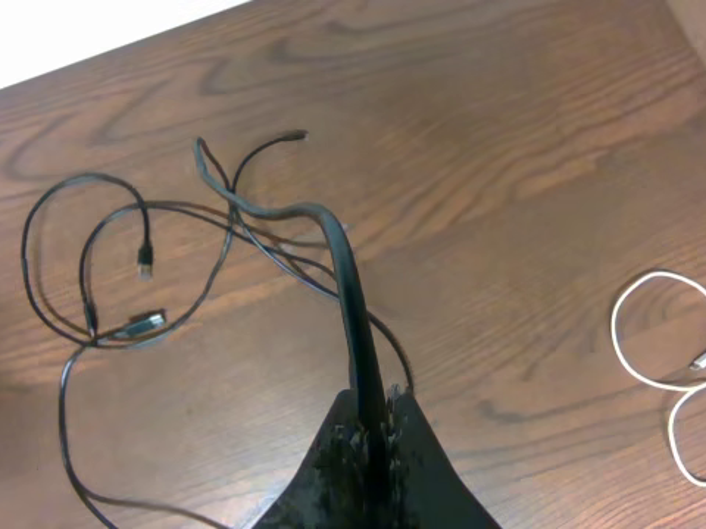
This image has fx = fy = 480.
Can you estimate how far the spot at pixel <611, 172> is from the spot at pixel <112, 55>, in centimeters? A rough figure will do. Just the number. 60
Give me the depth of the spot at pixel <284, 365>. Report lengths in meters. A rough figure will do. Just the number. 0.50
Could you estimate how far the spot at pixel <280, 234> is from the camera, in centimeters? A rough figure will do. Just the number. 52
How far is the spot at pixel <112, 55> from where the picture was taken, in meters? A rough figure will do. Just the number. 0.57
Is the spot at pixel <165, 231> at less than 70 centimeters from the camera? yes
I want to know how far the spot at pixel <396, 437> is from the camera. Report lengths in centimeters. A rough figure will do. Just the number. 8
